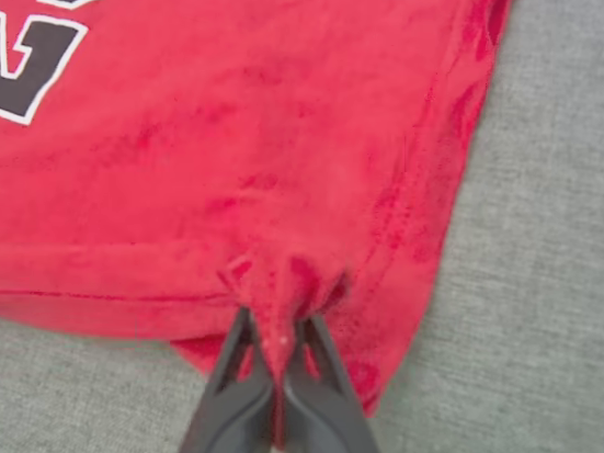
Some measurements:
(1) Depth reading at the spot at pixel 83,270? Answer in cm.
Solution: 15.8
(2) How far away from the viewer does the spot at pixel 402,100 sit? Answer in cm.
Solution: 16.8
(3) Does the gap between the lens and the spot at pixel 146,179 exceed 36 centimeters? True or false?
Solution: false
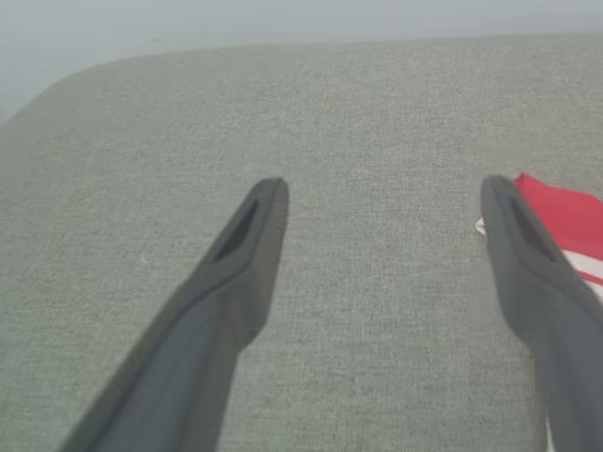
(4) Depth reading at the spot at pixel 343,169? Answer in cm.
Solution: 30.3
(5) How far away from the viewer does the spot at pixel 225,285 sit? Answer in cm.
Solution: 8.4
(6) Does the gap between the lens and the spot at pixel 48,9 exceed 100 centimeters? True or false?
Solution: false
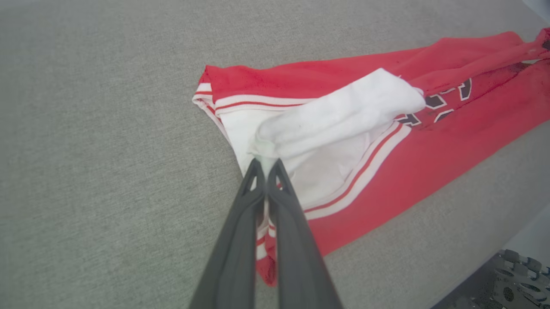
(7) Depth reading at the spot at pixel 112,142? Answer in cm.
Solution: 17.7
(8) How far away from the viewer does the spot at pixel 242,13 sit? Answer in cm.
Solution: 26.0
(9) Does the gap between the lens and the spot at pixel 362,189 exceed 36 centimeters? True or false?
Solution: false
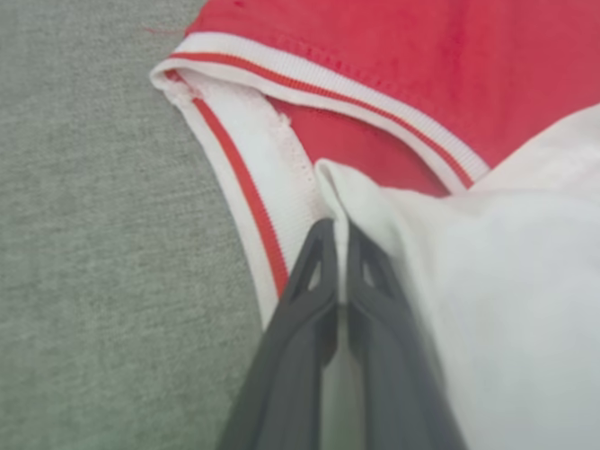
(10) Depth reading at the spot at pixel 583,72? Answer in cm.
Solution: 13.2
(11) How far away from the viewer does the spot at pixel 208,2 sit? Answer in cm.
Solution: 14.0
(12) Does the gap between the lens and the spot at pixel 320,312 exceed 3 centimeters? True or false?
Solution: true
